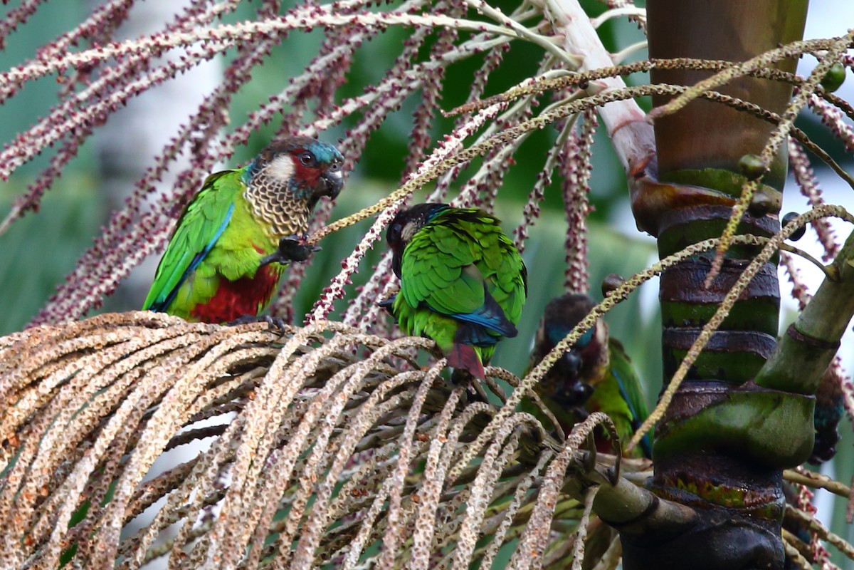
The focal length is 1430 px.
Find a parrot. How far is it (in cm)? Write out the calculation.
Pixel: (245, 232)
Edge pixels: (170, 313), (327, 144)
Size in pixels = √((327 − 170)² + (313 − 144)²) = 231 px
Actual size ≈ 15.0 cm
Depth = focal length × actual size ÷ size in pixels = 1430 × 15.0 ÷ 231 = 92.9 cm
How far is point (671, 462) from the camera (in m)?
0.645
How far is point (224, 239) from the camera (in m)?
0.926
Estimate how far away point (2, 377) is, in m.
0.558
